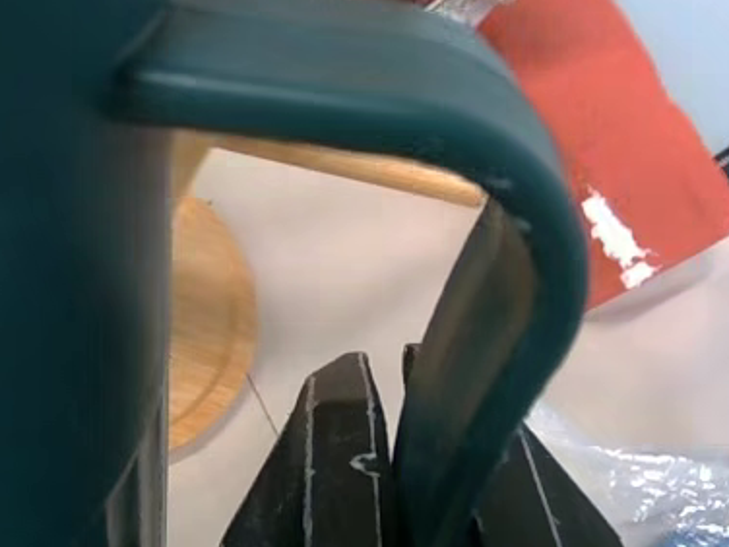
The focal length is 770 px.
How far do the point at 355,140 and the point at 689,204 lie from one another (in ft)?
1.16

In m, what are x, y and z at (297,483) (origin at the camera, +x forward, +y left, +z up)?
(0.069, 0.006, -0.019)

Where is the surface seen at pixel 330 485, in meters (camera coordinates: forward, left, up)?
(0.068, 0.003, -0.019)

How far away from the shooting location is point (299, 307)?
309mm

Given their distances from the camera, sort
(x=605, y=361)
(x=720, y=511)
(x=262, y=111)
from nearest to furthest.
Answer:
(x=262, y=111), (x=720, y=511), (x=605, y=361)

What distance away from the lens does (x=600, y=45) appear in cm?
39.1

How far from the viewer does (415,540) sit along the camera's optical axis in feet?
0.22

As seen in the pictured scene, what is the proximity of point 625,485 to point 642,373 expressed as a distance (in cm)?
9.8

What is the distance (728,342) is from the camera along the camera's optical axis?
40.6cm

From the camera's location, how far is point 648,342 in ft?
1.25

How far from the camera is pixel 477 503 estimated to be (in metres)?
0.06

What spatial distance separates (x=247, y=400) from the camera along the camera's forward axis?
0.926 ft

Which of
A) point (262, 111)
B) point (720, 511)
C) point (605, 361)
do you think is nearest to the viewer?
point (262, 111)

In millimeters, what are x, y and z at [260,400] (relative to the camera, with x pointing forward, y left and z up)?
(285, 39, -48)

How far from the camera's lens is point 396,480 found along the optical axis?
0.235ft

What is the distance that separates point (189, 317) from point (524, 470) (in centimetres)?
22.2

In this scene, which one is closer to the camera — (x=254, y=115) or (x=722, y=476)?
(x=254, y=115)

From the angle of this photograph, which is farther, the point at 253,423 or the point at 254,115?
the point at 253,423

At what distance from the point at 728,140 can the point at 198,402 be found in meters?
0.49

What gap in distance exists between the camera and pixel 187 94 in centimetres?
4.5

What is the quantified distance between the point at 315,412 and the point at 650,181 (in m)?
0.32

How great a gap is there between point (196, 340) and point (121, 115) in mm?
239

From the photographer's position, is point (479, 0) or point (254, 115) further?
point (479, 0)
